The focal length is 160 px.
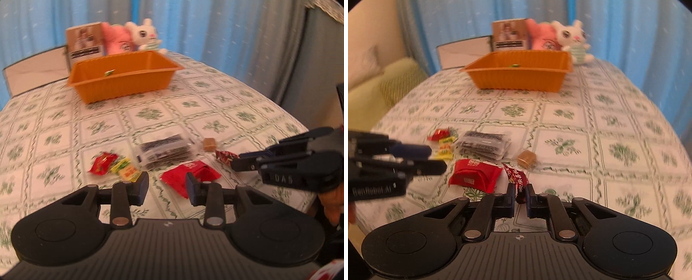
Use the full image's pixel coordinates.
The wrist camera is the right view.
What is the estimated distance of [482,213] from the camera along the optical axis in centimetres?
7.2

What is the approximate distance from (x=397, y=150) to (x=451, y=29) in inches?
47.72

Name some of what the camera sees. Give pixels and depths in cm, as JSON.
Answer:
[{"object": "desk", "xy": [584, 121], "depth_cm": 27.8}, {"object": "dark red candy wrapper", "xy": [518, 179], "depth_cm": 15.1}]

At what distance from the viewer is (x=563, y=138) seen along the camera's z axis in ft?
0.82

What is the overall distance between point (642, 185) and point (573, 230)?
0.18m

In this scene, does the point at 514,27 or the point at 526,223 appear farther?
the point at 514,27

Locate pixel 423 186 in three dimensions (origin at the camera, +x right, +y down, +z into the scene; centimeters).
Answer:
(-14.2, 5.5, 20.3)

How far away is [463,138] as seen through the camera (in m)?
0.24

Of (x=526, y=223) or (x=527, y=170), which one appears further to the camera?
(x=527, y=170)

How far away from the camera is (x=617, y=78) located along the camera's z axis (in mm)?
425

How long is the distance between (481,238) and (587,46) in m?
0.66

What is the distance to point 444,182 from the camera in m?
0.21

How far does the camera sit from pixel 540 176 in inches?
7.98

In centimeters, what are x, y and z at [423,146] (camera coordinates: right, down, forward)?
(-12.7, -0.4, 18.6)

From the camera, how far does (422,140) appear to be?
10.95 inches

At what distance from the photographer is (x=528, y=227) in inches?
6.17

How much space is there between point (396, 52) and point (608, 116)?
1.88 m

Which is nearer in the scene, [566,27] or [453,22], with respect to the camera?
[566,27]
